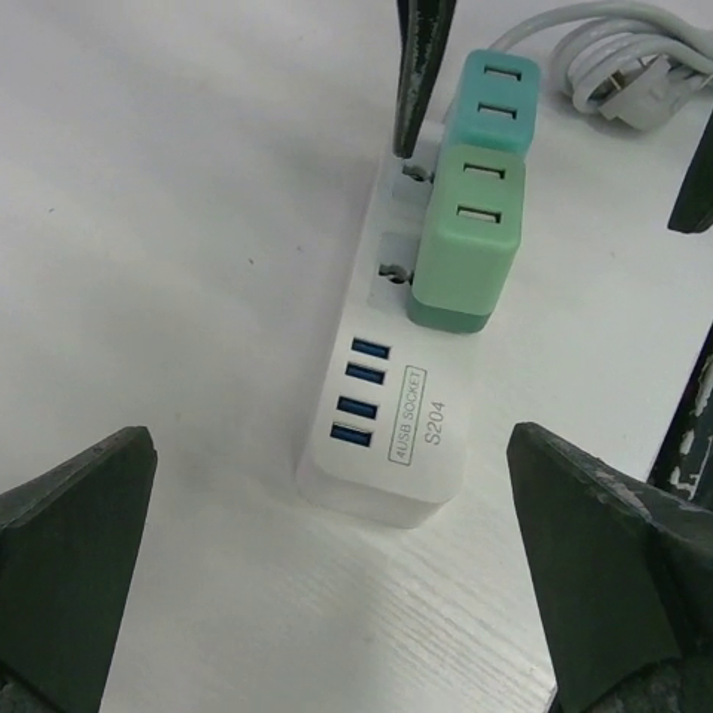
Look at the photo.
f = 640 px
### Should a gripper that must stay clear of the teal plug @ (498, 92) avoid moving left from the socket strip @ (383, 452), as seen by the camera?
no

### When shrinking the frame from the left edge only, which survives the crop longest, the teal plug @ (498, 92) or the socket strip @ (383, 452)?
the teal plug

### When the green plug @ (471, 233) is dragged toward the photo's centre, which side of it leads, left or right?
left

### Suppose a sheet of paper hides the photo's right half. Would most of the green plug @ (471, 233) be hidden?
yes

